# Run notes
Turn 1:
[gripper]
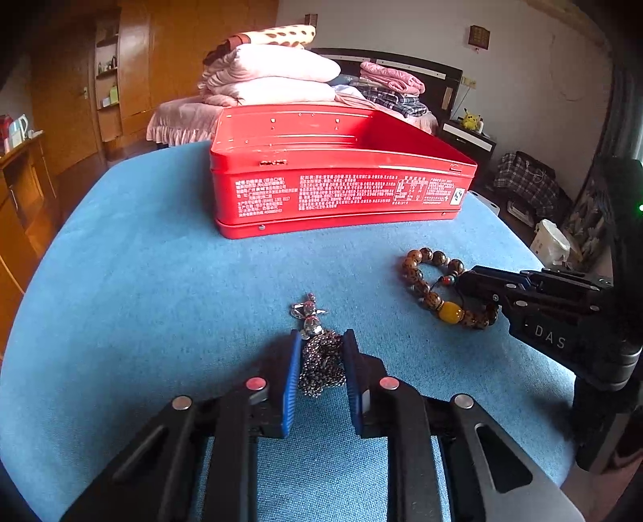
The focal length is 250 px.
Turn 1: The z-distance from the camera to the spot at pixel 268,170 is 0.147 m.
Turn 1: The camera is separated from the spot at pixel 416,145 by 0.282 m.
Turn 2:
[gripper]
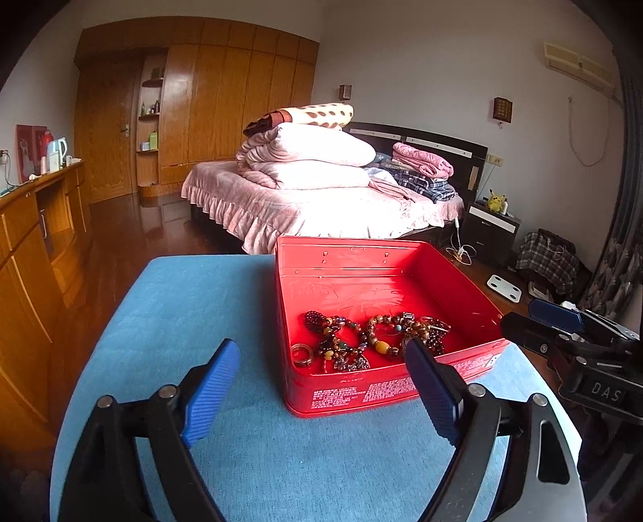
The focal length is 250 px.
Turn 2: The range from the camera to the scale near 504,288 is 1.482 m.
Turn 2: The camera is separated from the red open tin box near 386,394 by 0.187 m.
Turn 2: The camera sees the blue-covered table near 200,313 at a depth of 0.278 m.
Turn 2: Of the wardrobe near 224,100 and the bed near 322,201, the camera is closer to the bed.
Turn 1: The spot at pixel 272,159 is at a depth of 0.143 m.
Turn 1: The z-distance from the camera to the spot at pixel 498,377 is 0.116 m.
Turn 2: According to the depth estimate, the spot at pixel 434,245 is 1.834 m from the camera.
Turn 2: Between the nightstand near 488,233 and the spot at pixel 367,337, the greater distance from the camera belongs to the nightstand near 488,233.
